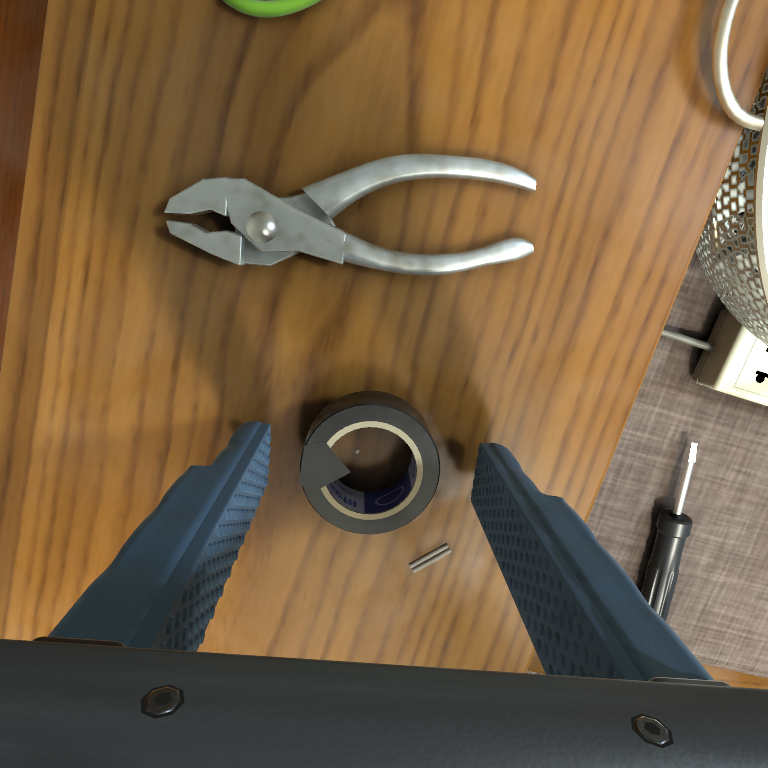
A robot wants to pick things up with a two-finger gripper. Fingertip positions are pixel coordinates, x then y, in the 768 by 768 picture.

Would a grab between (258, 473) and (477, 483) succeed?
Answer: Yes

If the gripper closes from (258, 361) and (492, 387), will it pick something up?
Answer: No

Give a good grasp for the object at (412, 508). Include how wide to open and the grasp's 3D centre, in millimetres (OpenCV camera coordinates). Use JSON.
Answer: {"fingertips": [[275, 460], [464, 451]], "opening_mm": 73, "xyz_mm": [-5, 28, 213]}

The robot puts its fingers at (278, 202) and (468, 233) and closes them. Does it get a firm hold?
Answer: No

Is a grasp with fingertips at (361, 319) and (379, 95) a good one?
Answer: Yes

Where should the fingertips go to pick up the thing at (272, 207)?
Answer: [[350, 88], [363, 333]]

